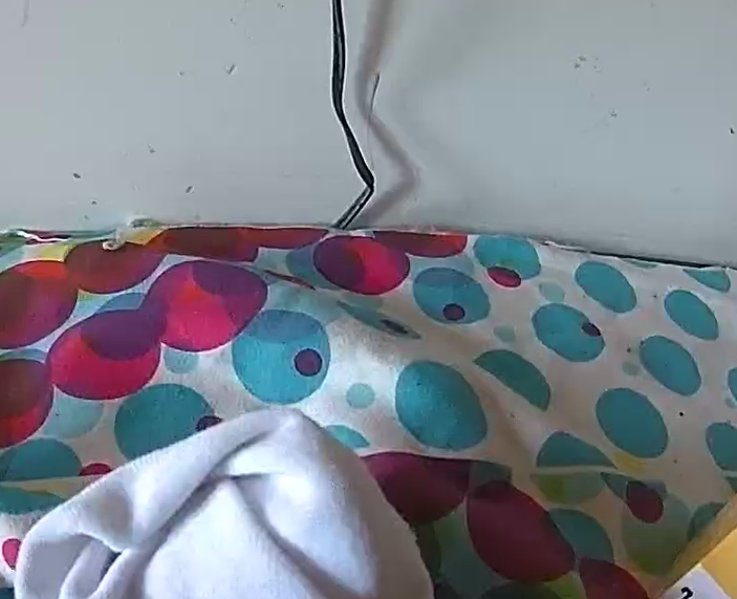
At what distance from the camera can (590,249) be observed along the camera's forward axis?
0.800 feet

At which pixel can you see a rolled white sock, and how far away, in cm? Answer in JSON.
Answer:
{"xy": [225, 586], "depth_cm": 7.7}

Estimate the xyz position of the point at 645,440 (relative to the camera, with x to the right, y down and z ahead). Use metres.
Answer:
(0.081, 0.035, 0.169)

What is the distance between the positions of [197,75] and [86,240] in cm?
6.2

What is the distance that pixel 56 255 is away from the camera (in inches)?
7.08

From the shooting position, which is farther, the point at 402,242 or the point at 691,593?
the point at 402,242

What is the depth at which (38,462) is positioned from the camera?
5.20 inches

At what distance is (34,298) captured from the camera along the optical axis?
0.547 ft

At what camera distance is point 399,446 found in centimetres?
14.5

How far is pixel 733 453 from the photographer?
0.564ft

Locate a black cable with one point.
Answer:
(339,41)

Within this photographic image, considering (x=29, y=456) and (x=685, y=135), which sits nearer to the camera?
(x=29, y=456)

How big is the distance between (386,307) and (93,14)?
0.118m

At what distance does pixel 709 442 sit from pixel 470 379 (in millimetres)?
82

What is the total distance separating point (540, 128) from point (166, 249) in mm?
129

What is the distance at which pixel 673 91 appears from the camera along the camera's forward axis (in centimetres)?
20.5

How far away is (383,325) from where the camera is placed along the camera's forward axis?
0.168 metres

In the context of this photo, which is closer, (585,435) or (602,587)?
(602,587)

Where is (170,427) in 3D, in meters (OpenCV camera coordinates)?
(-0.047, 0.030, 0.145)
